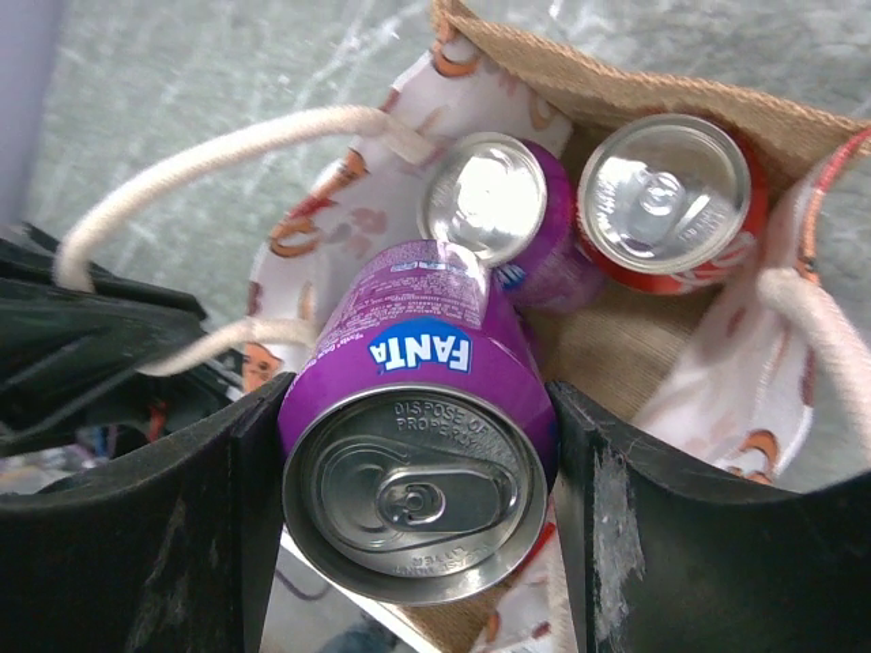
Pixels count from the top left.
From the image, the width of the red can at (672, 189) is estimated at 2 inches.
